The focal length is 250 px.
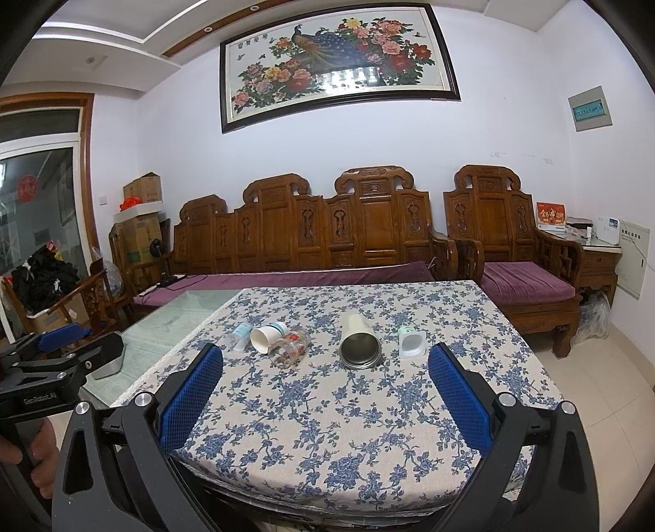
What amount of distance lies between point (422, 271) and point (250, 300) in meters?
0.969

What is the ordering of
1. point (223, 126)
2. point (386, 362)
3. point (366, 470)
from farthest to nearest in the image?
1. point (223, 126)
2. point (386, 362)
3. point (366, 470)

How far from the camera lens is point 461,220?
57.36 inches

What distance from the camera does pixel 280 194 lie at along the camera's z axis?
1.727m

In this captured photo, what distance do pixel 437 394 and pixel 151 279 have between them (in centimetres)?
207.8

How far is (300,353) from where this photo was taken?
0.577m

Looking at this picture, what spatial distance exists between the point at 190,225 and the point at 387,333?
6.440 ft

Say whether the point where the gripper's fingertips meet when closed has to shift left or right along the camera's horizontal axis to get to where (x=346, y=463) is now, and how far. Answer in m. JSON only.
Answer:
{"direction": "right", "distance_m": 0.030}

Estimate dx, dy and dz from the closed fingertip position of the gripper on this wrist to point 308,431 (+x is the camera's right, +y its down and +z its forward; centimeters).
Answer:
(-3.0, 23.1, 24.4)

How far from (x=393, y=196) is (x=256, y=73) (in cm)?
147.9

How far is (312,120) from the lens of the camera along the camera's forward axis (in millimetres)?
1550

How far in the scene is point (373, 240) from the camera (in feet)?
5.280

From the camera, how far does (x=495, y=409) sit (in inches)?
2.46

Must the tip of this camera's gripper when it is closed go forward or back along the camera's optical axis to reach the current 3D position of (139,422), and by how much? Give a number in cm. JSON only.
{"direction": "back", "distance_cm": 7.6}

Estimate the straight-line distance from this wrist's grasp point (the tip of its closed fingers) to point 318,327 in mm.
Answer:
611

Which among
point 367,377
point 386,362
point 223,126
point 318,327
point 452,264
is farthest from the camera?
point 223,126

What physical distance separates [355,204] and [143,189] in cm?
190.7

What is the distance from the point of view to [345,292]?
0.959 m

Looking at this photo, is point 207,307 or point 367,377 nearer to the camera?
point 367,377

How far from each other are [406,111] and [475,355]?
62.71 inches

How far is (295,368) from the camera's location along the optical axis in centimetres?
55.4

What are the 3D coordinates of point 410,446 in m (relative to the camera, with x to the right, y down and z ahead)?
(0.133, 0.268, 0.313)

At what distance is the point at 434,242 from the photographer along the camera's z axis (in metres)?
1.303

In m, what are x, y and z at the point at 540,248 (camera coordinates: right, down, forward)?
(1.436, -0.181, 1.228)

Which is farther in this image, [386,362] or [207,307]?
[207,307]

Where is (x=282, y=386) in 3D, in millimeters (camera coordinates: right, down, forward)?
(-92, 235, 492)

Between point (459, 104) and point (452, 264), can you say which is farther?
point (459, 104)
